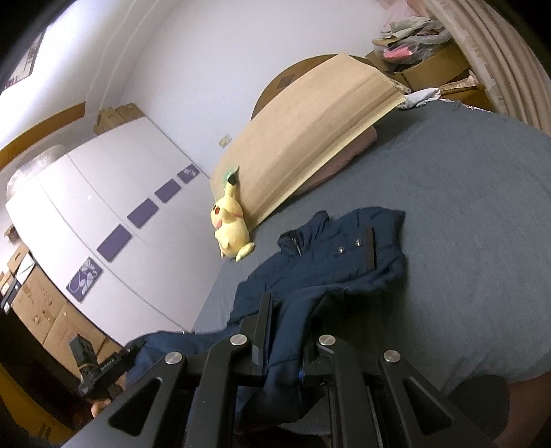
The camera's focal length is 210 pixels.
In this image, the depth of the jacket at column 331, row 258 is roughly 16.3 in.
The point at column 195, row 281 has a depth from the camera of 69.0 in.
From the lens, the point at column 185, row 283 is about 66.1 in away.
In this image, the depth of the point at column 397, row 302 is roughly 11.2 in.
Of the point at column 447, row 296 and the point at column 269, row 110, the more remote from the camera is the point at column 269, row 110.
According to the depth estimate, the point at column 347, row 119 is 26.1 in from the camera.
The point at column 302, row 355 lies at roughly 3.2 in from the camera.
